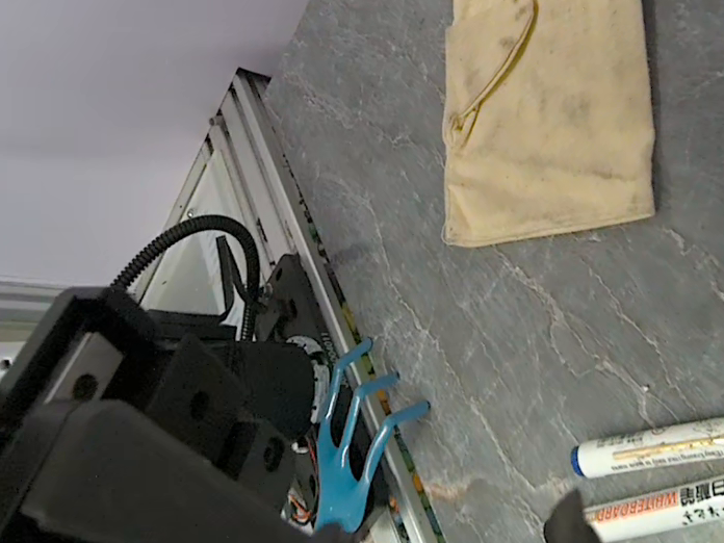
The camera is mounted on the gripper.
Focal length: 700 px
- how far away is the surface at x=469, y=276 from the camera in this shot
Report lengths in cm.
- 39.3 centimetres.
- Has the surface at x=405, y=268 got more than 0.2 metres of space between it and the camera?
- Yes.
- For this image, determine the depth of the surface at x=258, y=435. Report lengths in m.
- 0.186 metres.
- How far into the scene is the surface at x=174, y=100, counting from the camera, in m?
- 0.674 metres.
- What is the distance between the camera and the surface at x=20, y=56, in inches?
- 23.7 inches.
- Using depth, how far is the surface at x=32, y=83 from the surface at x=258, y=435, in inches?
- 21.2 inches.
